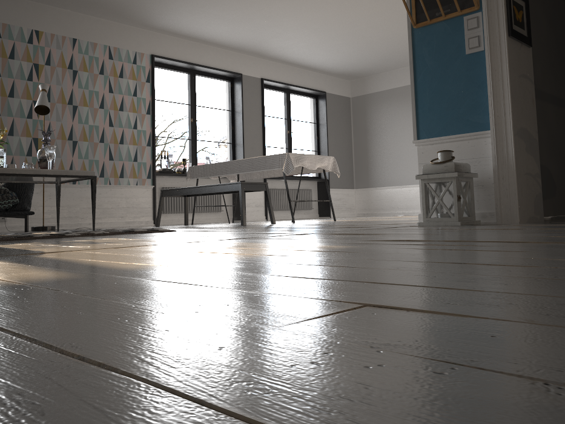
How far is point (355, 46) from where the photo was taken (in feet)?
30.1

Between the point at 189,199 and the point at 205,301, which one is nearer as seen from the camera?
the point at 205,301

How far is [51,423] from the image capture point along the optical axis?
29cm

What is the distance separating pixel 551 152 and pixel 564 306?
5.01m

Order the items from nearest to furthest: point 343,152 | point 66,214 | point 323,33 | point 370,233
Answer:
point 370,233, point 66,214, point 323,33, point 343,152

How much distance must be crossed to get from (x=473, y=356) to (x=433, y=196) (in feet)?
10.1

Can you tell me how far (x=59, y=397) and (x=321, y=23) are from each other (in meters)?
8.26

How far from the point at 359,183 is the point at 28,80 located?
273 inches

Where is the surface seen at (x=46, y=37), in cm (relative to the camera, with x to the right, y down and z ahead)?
(-314, -233, 702)

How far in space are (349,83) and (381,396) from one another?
38.6 ft

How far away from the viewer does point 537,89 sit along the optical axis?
4828mm

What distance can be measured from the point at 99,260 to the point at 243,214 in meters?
4.12

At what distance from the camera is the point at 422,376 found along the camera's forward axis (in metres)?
0.35

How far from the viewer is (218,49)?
906 centimetres

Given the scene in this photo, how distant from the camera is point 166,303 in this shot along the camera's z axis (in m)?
0.68

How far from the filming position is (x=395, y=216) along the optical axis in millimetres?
9264

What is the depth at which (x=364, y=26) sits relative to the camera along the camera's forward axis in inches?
322

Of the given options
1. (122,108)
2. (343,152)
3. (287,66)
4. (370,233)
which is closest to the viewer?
(370,233)

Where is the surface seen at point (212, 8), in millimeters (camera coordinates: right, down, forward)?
(-980, -2836, 7281)

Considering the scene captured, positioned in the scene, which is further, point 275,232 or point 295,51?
point 295,51

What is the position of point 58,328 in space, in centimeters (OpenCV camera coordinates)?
(-22, 11, 54)

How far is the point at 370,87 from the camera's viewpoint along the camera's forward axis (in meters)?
11.3

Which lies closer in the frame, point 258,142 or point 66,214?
point 66,214
